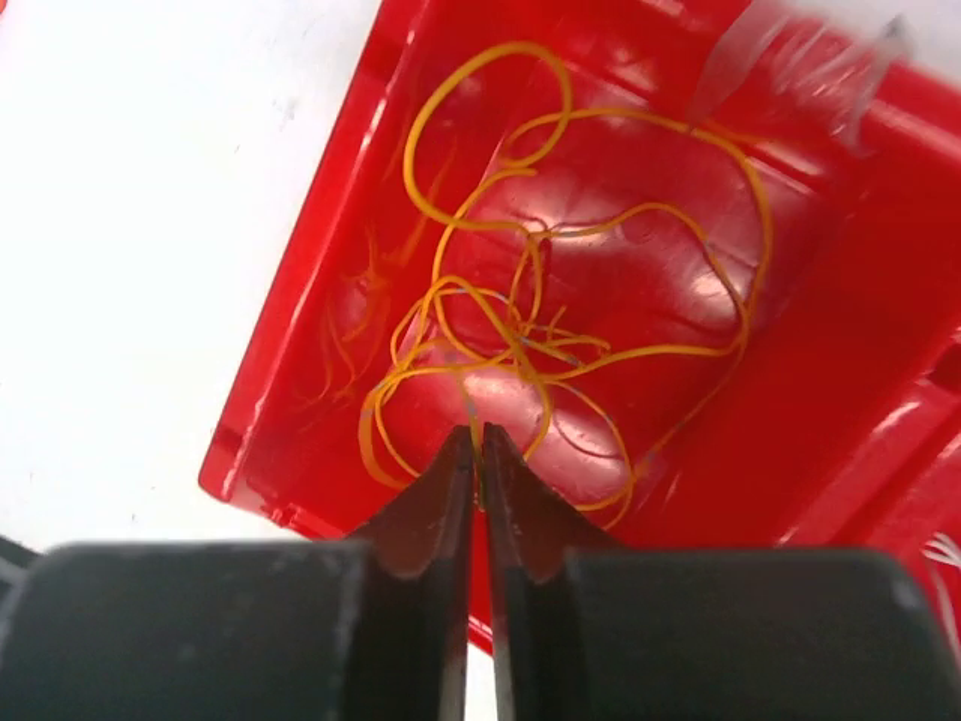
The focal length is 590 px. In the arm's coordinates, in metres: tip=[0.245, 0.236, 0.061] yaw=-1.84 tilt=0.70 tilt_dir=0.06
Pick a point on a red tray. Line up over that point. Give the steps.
Red tray: at (826, 443)
Spot straight below the gripper: (516, 390)
Offset right in the picture ~ 0.075 m
Offset up in the picture ~ 0.011 m, after correcting for the viewing angle (in raw pixels, the point is below the landing spot)
Picture right, in the arm's axes = (cos(yaw), sin(yaw)) = (cos(-1.84), sin(-1.84)) = (-0.266, -0.964)
Picture up, in the arm's axes = (-sin(yaw), cos(yaw)) = (0.964, -0.266)
Move = offset right * picture right + offset up * picture up = 0.075 * (-0.266, -0.964) + 0.011 * (0.964, -0.266) = (-0.009, -0.075) m
New position = tip + move = (0.245, 0.236) + (-0.009, -0.075) = (0.236, 0.161) m
Distance to move = sqrt((-0.009)**2 + (-0.075)**2) = 0.076 m
Already lined up (within 0.02 m)? 0.076 >= 0.02, so no
